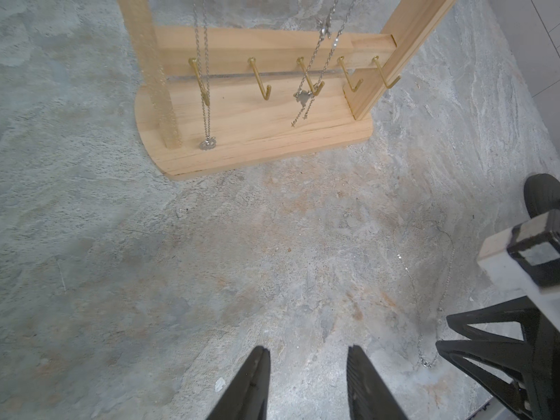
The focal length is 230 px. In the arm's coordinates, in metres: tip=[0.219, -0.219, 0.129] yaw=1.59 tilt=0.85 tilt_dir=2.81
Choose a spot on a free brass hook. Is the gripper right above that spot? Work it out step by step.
Free brass hook: pixel (375, 58)
Spot straight below the gripper: (258, 326)
Error right in the image ≈ 0.078 m
Error up in the image ≈ 0.214 m
Image right, in the arm's axes = (cos(yaw), sin(yaw)) = (cos(1.59), sin(1.59)) = (-0.019, 1.000)
Image up, in the arm's axes = (-sin(yaw), cos(yaw)) = (-1.000, -0.019)
Move = error right × image right + error up × image up = 0.078 × (-0.019, 1.000) + 0.214 × (-1.000, -0.019) = (-0.215, 0.074) m
Target = tip + move = (0.219, -0.219) + (-0.215, 0.074) = (0.004, -0.145) m
Distance to move = √((-0.215)² + 0.074²) = 0.227 m
Lined up (within 0.02 m)? 0.227 ≥ 0.02, so no
